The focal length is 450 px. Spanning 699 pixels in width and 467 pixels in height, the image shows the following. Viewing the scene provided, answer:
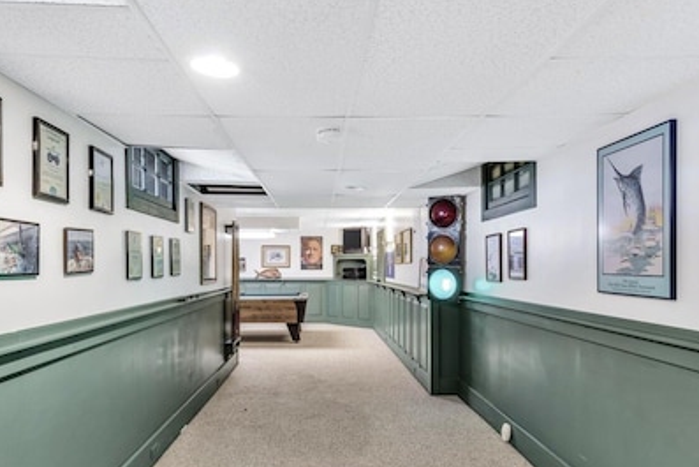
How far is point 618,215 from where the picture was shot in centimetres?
258

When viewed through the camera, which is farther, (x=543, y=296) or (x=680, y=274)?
(x=543, y=296)

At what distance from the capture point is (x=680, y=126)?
2195mm

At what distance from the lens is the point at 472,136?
3000mm

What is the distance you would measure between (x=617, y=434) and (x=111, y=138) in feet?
11.2

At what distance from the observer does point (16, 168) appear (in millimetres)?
1967

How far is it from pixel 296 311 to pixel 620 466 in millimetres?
6431

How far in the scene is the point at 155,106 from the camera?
7.67 ft

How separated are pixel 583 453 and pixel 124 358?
2810mm

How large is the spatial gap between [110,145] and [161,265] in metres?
1.14

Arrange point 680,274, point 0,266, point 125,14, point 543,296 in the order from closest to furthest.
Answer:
point 125,14 < point 0,266 < point 680,274 < point 543,296

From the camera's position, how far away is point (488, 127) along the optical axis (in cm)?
281

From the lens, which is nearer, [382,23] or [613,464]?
[382,23]

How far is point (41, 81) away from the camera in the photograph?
1.99m

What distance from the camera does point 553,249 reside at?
3.30m

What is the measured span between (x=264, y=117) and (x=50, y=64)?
1.02 meters

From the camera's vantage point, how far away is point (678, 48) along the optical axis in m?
1.83

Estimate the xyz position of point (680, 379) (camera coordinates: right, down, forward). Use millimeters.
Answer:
(1456, 653, 2020)

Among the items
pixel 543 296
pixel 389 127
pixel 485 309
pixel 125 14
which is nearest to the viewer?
pixel 125 14

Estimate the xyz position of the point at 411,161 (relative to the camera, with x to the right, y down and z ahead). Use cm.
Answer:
(48, -56, 367)

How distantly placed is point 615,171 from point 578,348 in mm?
1055

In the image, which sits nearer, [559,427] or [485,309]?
[559,427]

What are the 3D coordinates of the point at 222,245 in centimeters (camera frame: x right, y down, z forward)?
(-178, 19, 627)
